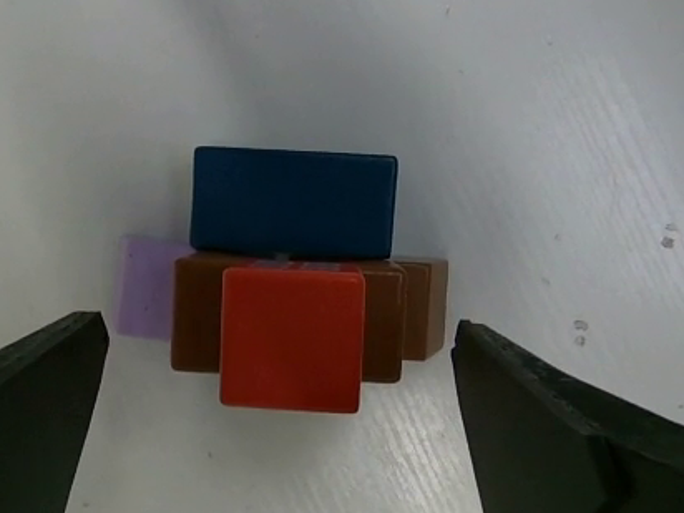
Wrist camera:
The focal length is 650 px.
> From which side of the photo should a sideways-moving cover start so that the blue block seen at (x=294, y=201) stays visible longer than the pale purple block seen at (x=148, y=286), right or left?
left
> Turned upside down, would this picture show the pale purple block seen at (x=148, y=286) on the gripper's left?
no
